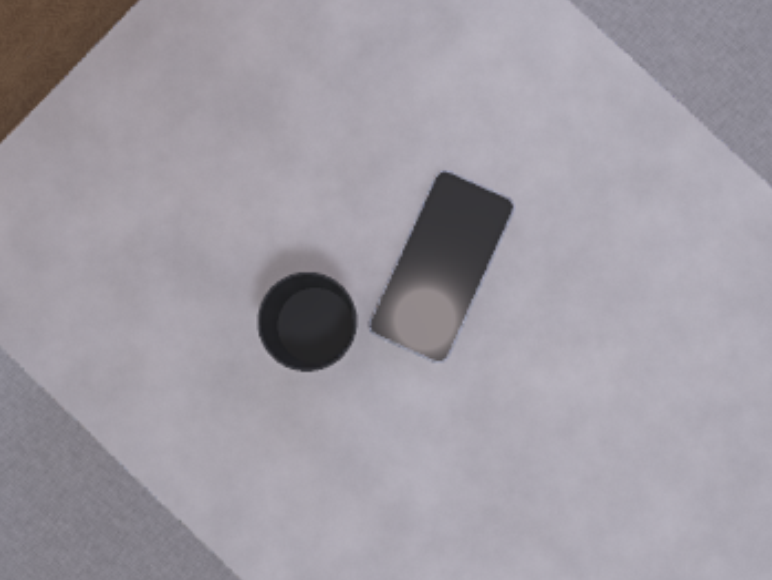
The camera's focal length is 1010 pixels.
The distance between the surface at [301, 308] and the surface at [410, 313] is 9.0 centimeters.
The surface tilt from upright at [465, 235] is 90 degrees.
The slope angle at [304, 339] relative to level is 0 degrees.
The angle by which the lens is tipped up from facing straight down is 5 degrees.
